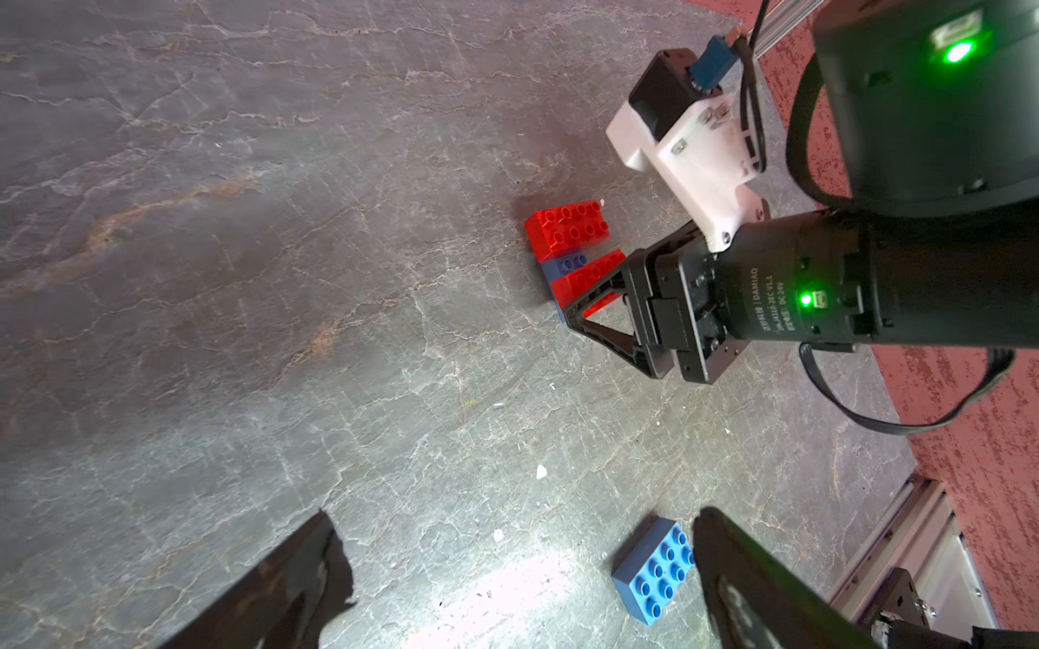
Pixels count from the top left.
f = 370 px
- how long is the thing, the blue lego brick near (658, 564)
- 6.7 centimeters
